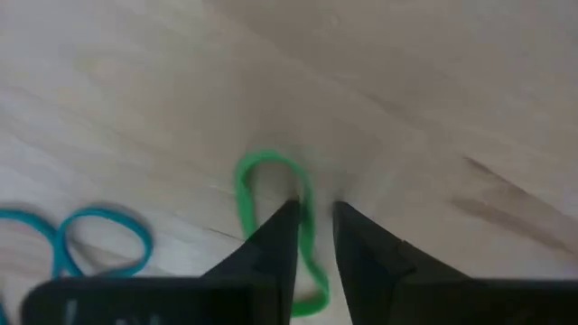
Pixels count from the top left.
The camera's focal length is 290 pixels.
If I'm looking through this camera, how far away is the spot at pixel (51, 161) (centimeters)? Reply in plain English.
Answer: The spot at pixel (51, 161) sits about 8.6cm away.
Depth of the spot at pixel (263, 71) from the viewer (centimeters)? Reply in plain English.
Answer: I'd estimate 8.0cm.
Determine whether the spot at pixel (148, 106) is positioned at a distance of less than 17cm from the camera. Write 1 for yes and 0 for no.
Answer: 1
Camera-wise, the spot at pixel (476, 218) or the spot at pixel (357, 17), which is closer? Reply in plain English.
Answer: The spot at pixel (357, 17) sits closer.
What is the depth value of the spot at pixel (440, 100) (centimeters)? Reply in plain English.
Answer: It's roughly 8.7cm from the lens.
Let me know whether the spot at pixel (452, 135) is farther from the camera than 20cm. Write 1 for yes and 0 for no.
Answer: 0
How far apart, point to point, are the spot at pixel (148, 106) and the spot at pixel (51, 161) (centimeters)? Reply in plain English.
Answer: Approximately 3.5cm.
